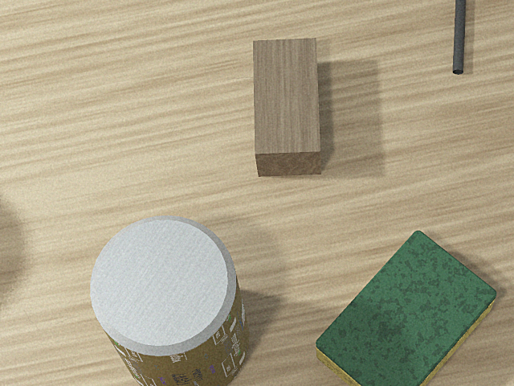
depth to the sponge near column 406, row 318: 69.8cm.
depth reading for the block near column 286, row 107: 74.7cm.
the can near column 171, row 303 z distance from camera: 62.6cm.
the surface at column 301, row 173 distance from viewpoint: 76.4cm.
